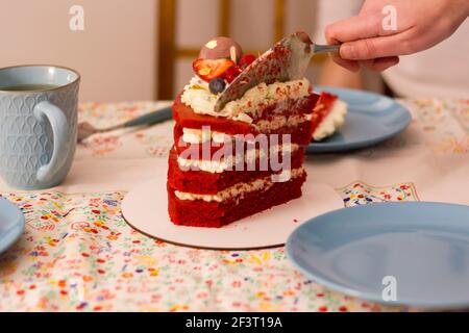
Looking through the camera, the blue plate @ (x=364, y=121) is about 1.189 meters away.
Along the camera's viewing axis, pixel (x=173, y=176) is 0.947 meters out.
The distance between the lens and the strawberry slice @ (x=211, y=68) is 0.962 meters.
